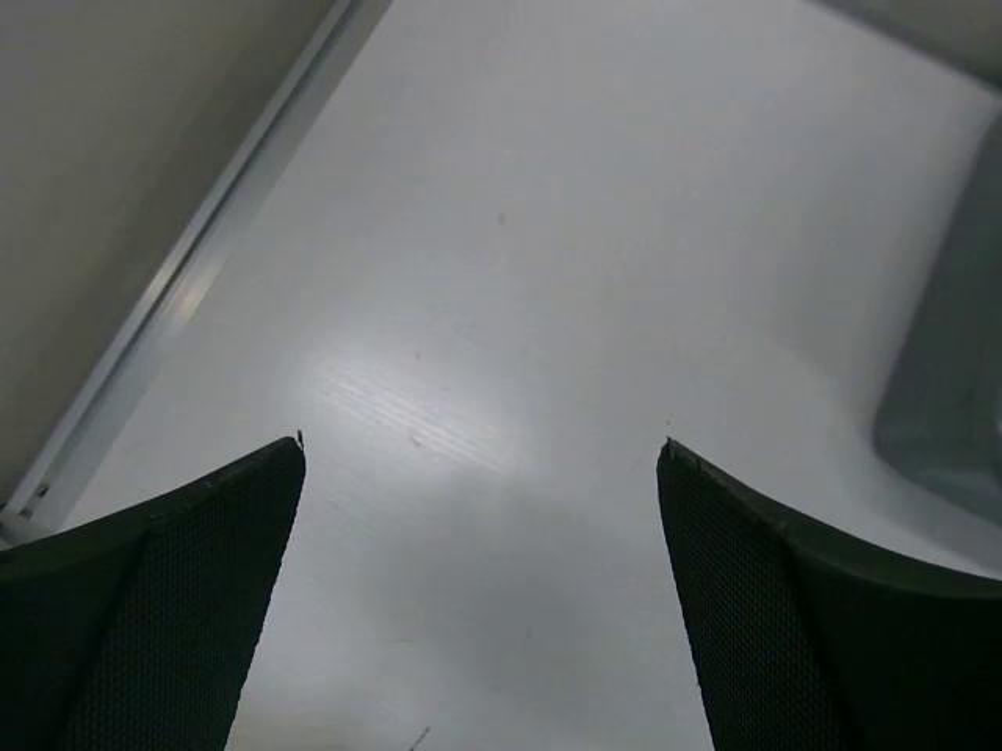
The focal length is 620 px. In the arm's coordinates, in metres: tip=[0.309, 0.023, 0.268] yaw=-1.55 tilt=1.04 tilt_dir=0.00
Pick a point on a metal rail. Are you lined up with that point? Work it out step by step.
Metal rail: pixel (188, 258)
Where the gripper would land if it went straight down: (477, 469)
Error right in the image ≈ -0.207 m
Error up in the image ≈ 0.144 m
Image right, in the arm's axes = (cos(yaw), sin(yaw)) = (cos(-1.55), sin(-1.55)) = (0.021, -1.000)
Image up, in the arm's axes = (-sin(yaw), cos(yaw)) = (1.000, 0.021)
Move = error right * image right + error up * image up = -0.207 * (0.021, -1.000) + 0.144 * (1.000, 0.021) = (0.140, 0.210) m
Goal = tip + move = (0.309, 0.023) + (0.140, 0.210) = (0.449, 0.233) m
Length of the move = sqrt(0.140^2 + 0.210^2) = 0.252 m
Lined up (within 0.02 m)? 0.252 >= 0.02, so no
